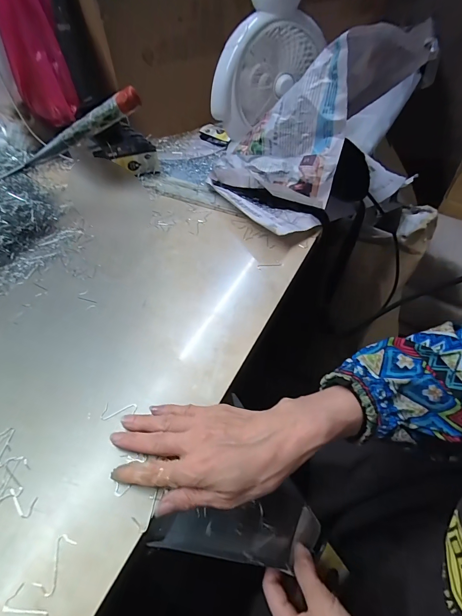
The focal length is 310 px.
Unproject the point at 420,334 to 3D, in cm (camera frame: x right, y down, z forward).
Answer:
(20.1, 2.8, 33.7)

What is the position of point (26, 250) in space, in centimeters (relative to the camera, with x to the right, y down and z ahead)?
(-32.6, -9.1, 48.5)

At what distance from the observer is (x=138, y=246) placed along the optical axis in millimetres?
491

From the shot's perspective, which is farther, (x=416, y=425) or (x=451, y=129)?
(x=451, y=129)

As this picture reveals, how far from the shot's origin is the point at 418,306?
1011 millimetres

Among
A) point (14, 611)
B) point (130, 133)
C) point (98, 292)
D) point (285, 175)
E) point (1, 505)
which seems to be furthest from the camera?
point (130, 133)

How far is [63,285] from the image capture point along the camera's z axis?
443mm

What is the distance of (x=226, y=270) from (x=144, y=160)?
33.4 centimetres

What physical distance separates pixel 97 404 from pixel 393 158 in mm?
1385

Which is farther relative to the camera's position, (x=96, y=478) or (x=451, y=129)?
(x=451, y=129)

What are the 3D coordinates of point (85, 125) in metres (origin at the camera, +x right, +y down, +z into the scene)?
(-0.211, -0.265, 0.441)

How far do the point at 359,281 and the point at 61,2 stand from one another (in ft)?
2.720

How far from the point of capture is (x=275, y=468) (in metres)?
0.251

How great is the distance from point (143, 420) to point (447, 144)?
151.7cm

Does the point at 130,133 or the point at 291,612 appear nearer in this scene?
the point at 291,612

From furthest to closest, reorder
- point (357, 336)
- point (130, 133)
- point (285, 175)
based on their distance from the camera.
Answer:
point (357, 336) > point (130, 133) > point (285, 175)

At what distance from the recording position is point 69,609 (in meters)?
0.230

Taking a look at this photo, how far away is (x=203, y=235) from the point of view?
50.4cm

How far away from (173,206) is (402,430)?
47.8 cm

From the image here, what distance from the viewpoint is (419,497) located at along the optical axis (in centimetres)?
41.2

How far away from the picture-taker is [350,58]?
43.3 centimetres

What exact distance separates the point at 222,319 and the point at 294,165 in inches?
11.34

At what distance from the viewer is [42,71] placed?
1.747 feet
